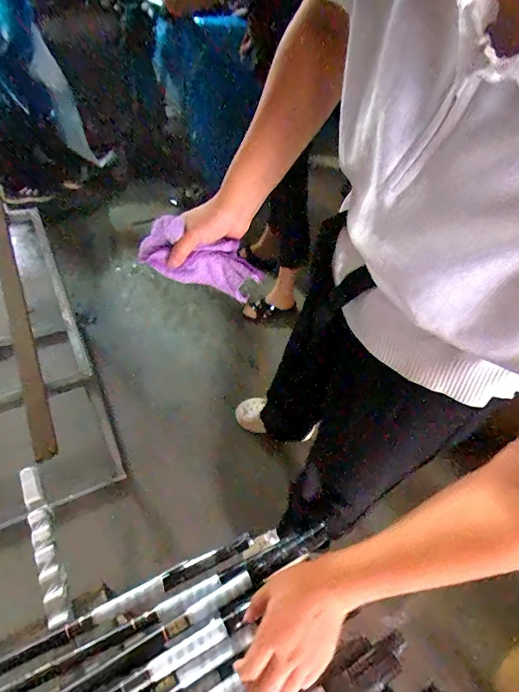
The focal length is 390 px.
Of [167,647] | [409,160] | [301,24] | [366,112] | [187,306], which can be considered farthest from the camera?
[187,306]

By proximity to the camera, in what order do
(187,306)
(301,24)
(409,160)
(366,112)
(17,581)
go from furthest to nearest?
1. (187,306)
2. (17,581)
3. (301,24)
4. (366,112)
5. (409,160)

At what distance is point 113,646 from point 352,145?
0.574m

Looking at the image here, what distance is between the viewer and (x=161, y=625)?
45.4 cm

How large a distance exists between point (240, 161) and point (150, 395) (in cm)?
101.1

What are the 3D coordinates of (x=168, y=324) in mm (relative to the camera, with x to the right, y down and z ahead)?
(-324, -78, 1399)

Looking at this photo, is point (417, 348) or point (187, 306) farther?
point (187, 306)

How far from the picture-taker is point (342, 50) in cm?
41.6

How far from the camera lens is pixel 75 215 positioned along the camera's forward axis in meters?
1.346

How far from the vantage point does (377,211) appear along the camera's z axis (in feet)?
0.967

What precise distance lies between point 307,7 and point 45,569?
707 mm

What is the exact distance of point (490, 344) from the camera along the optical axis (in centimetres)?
27.1

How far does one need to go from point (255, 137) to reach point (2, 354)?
132.5 centimetres

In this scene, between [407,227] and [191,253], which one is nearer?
[407,227]

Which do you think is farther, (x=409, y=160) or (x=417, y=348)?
(x=417, y=348)

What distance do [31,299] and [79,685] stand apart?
129.7 cm

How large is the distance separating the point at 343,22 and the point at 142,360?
111.6 centimetres

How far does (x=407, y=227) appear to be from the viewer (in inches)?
10.78

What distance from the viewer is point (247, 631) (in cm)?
44.5

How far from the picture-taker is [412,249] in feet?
0.913

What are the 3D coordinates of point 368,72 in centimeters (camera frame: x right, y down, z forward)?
(7.6, -19.0, 27.1)

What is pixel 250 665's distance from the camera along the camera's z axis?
382mm

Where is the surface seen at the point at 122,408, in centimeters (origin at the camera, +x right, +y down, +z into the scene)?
(-44.1, 20.1, 125.9)
